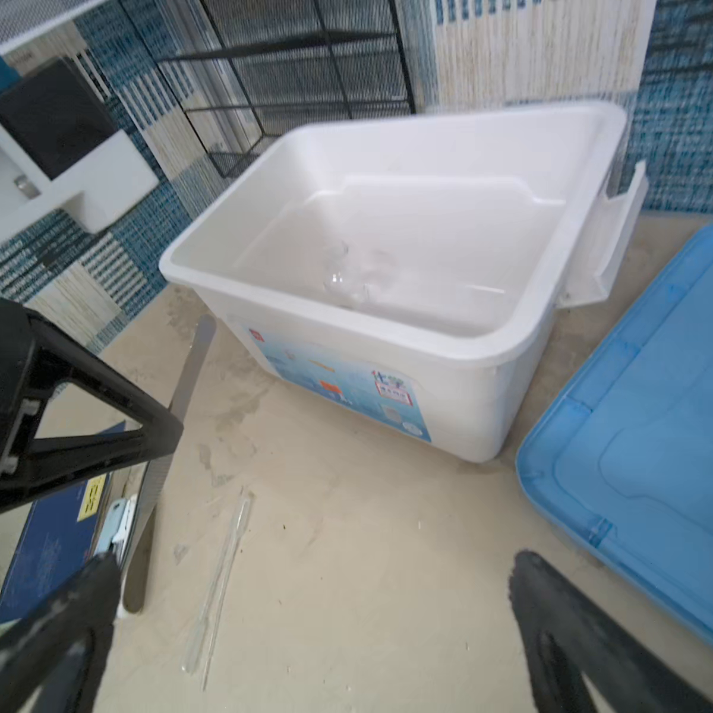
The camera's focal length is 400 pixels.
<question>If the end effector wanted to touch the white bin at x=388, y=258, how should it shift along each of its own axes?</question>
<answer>right 9.5 centimetres, down 4.1 centimetres, forward 43.4 centimetres</answer>
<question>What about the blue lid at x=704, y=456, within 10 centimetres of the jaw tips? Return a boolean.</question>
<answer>false</answer>
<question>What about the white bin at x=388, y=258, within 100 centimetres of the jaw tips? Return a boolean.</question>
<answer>true</answer>
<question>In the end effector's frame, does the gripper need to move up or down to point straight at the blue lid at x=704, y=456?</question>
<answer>down</answer>
